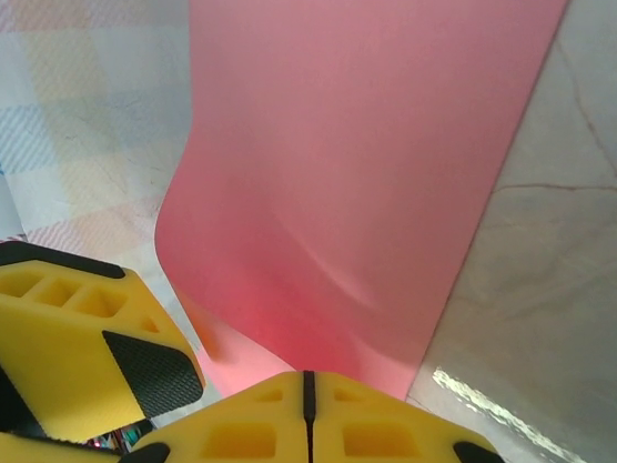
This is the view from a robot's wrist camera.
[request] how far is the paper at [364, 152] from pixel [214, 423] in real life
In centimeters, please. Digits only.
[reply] 5.7
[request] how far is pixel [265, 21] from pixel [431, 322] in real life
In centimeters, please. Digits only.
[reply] 7.5
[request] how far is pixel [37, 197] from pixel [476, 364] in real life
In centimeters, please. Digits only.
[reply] 43.5
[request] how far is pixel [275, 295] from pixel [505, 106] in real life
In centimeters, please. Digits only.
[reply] 9.0
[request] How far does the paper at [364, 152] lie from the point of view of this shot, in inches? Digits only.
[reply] 3.5
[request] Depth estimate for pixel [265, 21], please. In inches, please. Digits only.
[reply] 3.8
